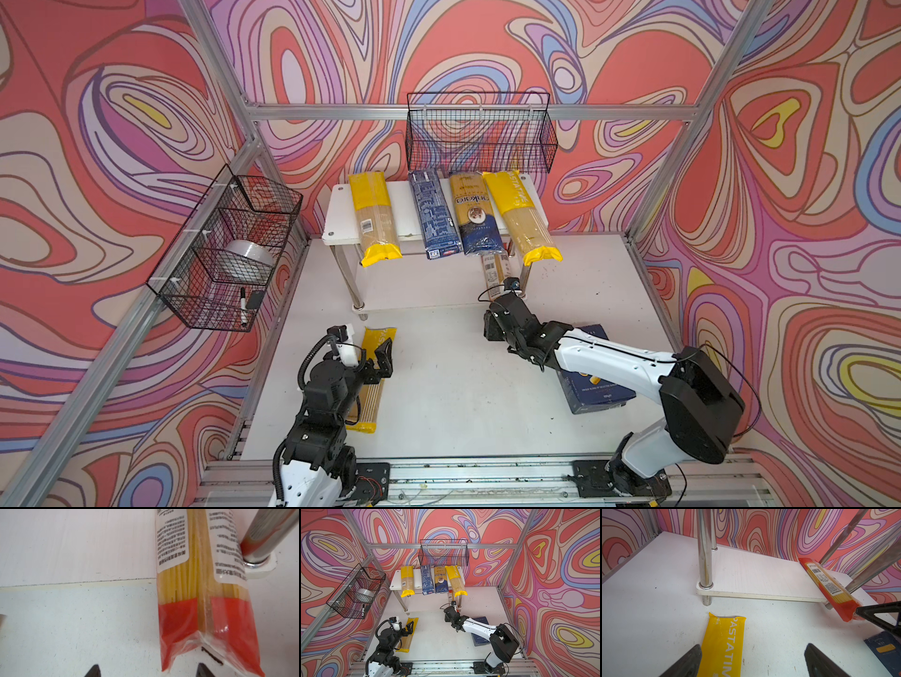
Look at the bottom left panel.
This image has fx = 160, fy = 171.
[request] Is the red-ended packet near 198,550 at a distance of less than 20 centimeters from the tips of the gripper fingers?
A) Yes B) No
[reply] A
